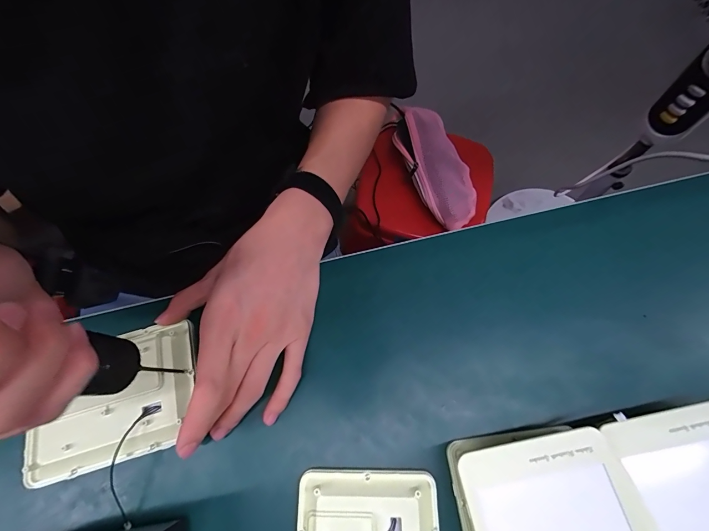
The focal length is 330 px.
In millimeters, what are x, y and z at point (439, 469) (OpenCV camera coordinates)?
(64, 153, 248)

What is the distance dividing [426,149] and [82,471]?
2.096 feet

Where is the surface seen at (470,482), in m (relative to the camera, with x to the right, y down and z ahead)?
(0.075, 0.140, 0.211)

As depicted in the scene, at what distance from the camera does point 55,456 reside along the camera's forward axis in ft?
0.825

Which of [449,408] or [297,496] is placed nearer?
[297,496]

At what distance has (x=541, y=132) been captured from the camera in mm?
881

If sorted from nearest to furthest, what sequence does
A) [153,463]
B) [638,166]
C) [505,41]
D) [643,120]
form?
[153,463] < [643,120] < [638,166] < [505,41]

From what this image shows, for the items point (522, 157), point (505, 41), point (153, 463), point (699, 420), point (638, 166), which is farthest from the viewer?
point (522, 157)

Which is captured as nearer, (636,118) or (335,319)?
(335,319)

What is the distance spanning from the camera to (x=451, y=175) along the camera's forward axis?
623 mm

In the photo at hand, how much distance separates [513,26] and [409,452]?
3.418ft

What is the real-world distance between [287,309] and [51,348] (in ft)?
0.475

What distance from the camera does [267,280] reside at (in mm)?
257

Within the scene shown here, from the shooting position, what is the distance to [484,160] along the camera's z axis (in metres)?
0.697

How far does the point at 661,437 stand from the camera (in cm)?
22.3

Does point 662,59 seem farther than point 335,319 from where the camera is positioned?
Yes

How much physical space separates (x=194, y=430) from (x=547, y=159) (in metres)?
1.016

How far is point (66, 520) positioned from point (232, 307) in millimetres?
209

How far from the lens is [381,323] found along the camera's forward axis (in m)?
0.304

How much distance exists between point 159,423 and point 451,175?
0.576 meters

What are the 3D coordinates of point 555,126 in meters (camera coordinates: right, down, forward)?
(0.509, -0.353, 0.833)

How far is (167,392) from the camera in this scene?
0.866 feet

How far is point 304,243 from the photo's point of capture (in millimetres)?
282
